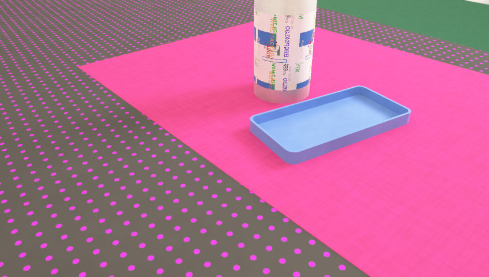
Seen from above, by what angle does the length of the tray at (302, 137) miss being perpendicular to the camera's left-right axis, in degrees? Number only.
61
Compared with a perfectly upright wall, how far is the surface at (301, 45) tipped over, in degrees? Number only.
0
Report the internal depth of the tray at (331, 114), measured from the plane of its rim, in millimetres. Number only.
10
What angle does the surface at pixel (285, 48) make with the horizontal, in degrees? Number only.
90
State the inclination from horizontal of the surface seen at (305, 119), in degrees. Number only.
0
